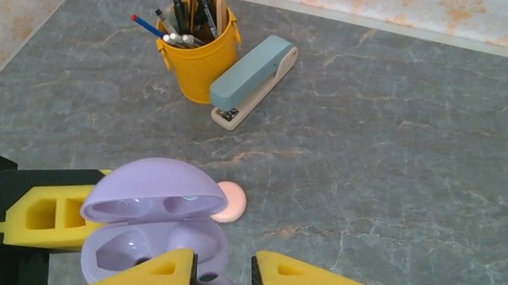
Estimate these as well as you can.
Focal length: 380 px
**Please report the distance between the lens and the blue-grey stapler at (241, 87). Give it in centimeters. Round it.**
Around 47 centimeters.

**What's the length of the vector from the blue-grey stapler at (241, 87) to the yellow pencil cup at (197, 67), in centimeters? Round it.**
About 6 centimeters, straight-line.

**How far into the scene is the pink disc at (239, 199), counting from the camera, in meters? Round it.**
0.44 meters, roughly.

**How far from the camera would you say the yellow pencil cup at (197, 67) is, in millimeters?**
Roughly 468 millimeters.

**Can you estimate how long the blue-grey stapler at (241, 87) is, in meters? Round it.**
0.15 meters, roughly.

